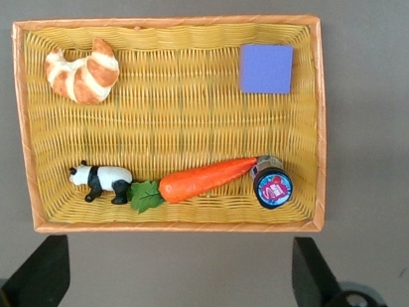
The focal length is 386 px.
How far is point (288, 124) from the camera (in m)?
0.552
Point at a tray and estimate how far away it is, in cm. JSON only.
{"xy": [172, 225], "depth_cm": 51.7}
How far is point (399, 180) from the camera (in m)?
0.570
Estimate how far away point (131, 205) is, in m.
0.527
